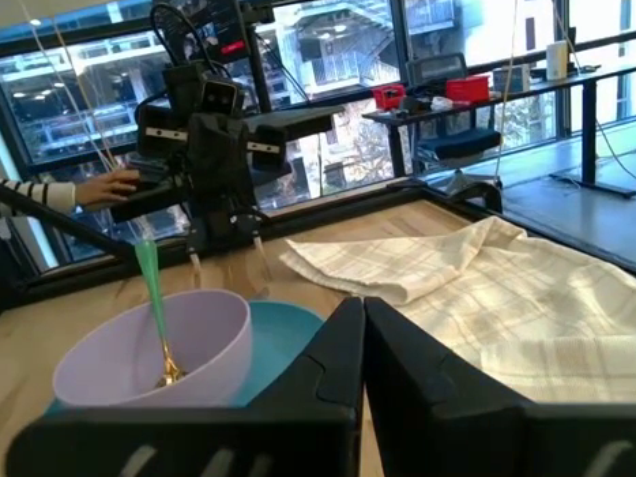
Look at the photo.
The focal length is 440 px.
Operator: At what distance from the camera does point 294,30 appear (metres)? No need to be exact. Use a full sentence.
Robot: Along the camera's viewing axis, point 294,30 is 3.42 metres out.
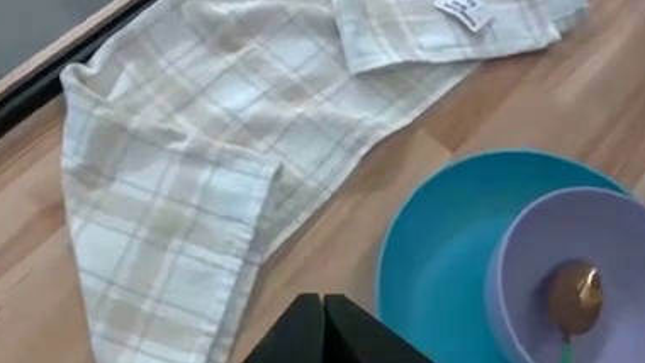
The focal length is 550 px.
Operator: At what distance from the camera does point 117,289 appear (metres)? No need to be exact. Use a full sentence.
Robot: Along the camera's viewing axis, point 117,289 is 0.38 metres out.
